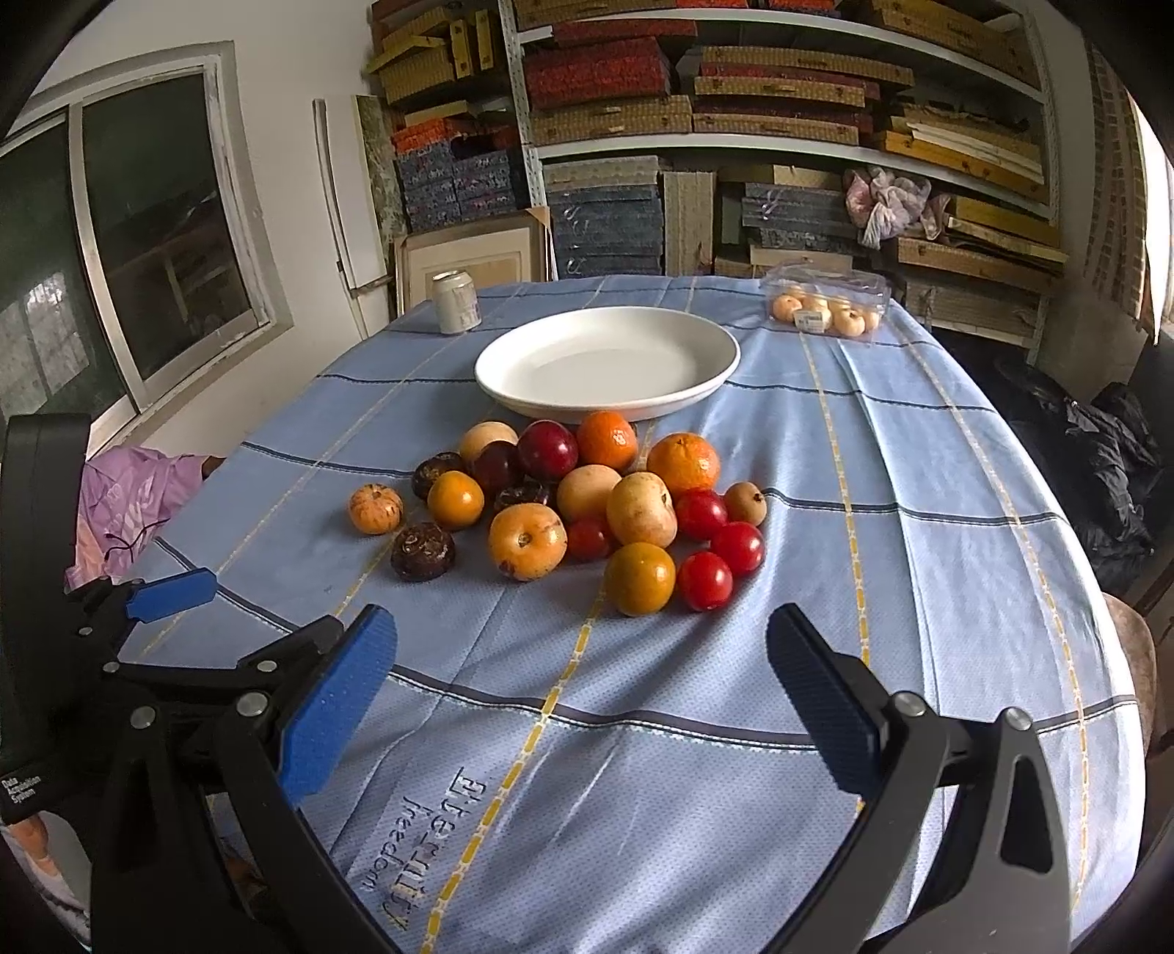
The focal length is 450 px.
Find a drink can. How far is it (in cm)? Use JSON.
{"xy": [454, 296], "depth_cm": 58.4}
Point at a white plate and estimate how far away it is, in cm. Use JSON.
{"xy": [637, 362], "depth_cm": 45.4}
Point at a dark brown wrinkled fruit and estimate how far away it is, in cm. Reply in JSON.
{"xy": [422, 551], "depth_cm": 25.9}
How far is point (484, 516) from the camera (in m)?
0.305
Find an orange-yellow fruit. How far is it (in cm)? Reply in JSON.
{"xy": [642, 574], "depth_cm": 21.6}
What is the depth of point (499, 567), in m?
0.246
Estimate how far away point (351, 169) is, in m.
1.217
